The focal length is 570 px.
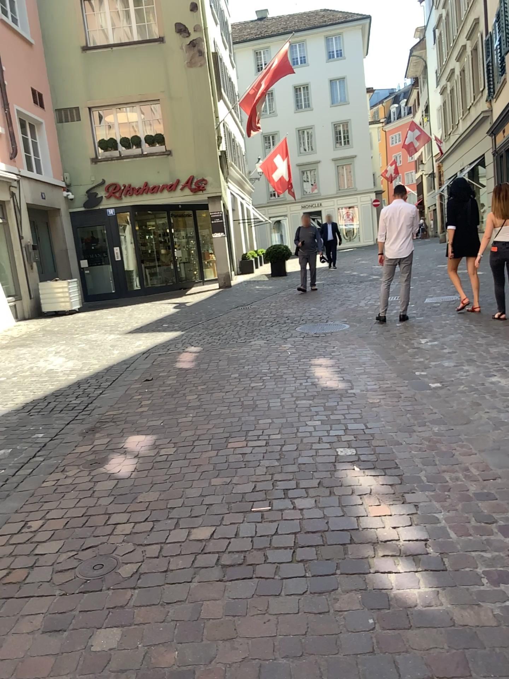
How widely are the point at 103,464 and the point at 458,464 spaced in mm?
2085

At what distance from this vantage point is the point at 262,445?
3.54 meters

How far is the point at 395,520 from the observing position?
2494 mm

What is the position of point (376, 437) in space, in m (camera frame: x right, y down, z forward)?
(0.75, 0.62, 3.51)

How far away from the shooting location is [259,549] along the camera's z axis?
2.35 meters

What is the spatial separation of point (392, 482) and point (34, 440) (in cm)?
261

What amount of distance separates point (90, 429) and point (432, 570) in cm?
284

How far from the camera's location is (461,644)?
173 centimetres

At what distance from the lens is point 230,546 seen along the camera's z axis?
94.2 inches

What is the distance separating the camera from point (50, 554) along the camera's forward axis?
8.23 ft

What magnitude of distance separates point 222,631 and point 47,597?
76 centimetres

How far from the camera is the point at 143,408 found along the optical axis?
461 cm

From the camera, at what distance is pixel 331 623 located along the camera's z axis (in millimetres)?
1865

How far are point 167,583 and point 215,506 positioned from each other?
0.63 meters

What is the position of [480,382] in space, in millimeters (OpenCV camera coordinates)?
(1789, 354, 4531)

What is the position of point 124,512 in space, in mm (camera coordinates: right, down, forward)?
(-652, 868, 2830)

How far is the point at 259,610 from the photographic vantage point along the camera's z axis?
6.44 ft
